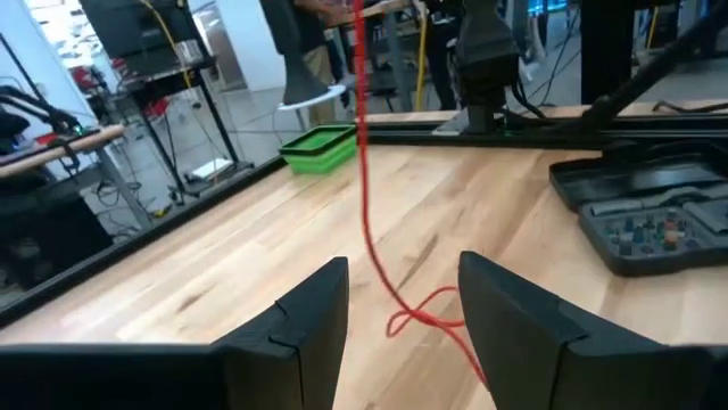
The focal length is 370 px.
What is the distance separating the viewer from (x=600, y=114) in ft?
1.496

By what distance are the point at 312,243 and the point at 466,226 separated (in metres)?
0.185

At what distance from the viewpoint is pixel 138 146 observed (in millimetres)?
3407

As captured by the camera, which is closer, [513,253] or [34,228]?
[513,253]

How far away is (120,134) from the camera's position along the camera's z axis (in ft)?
7.170

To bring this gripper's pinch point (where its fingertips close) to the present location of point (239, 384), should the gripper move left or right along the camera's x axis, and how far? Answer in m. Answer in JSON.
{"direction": "left", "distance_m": 0.023}

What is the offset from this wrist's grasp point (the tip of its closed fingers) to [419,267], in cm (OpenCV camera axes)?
(4.1, 3.8, 25.3)

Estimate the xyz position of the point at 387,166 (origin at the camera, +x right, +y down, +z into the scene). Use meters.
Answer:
(0.033, -0.069, 0.610)

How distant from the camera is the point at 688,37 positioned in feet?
1.223

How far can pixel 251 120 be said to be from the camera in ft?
13.747

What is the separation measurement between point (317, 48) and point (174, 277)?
75.99 inches

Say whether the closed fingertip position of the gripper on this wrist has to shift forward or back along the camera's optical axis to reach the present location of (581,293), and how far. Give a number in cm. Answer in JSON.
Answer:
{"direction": "forward", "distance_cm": 17.5}

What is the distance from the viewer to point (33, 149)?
1.936 m

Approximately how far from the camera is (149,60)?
247.8 cm

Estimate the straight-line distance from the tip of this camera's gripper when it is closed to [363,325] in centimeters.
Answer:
21.9

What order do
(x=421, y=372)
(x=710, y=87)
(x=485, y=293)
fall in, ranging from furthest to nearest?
(x=710, y=87) > (x=421, y=372) > (x=485, y=293)

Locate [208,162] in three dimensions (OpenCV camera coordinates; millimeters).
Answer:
(-1399, -408, 3246)

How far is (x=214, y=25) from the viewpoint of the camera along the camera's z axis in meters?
4.227

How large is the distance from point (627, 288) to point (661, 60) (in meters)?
0.277

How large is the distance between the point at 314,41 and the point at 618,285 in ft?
6.953

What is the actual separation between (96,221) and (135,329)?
2.302 meters

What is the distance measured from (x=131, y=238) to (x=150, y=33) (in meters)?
2.445

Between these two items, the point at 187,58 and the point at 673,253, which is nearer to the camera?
the point at 673,253

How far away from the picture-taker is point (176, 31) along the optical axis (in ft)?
8.189

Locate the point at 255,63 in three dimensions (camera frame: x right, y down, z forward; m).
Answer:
(-1.333, -1.731, 4.377)

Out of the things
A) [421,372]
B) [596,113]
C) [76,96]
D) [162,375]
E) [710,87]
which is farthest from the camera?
[76,96]

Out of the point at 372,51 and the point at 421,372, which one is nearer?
the point at 421,372
